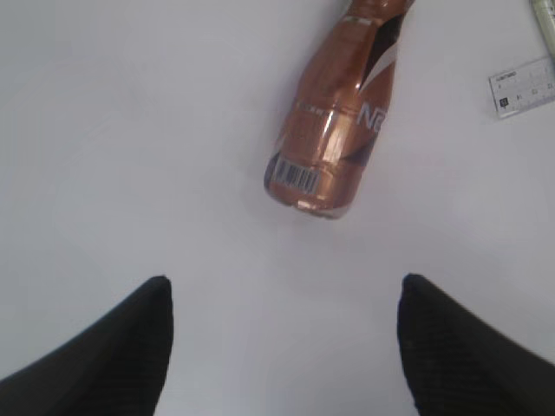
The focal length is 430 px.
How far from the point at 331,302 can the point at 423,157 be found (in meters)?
0.122

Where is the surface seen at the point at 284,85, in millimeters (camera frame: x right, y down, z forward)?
(4, -72, 285)

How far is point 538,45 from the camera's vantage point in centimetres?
27.9

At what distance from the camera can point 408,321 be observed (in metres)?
0.110

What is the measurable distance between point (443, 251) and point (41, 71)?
0.302m

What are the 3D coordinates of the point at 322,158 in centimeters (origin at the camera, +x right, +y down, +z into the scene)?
(2.5, -2.0, 23.7)

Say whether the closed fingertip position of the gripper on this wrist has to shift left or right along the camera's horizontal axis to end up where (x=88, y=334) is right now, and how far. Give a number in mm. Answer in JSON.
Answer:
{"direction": "left", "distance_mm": 41}

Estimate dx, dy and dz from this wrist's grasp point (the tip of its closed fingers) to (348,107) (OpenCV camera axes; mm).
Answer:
(36, -78, 112)

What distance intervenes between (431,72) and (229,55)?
134 mm

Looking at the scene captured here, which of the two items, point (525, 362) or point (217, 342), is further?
point (217, 342)

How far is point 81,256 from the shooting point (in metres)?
0.309

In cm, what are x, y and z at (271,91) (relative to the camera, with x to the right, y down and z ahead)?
(-0.4, -6.9, 28.6)

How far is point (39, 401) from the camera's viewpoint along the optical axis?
0.064m

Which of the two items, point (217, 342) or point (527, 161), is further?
point (217, 342)

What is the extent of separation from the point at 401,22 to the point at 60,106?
22.5cm

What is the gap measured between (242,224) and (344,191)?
0.290ft

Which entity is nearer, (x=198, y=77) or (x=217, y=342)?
(x=198, y=77)

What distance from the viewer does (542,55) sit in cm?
27.9

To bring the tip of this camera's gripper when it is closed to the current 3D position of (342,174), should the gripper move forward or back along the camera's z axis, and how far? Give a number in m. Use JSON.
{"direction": "forward", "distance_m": 0.121}

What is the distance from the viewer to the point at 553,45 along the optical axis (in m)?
0.273

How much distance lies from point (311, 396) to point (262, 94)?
0.229 meters

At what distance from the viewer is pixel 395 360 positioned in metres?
0.322

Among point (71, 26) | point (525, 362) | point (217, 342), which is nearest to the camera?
point (525, 362)

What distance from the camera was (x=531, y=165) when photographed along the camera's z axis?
293mm

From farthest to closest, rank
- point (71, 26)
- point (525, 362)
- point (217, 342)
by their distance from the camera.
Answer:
1. point (217, 342)
2. point (71, 26)
3. point (525, 362)

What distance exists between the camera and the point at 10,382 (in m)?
0.070

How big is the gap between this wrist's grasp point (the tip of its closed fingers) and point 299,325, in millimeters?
208
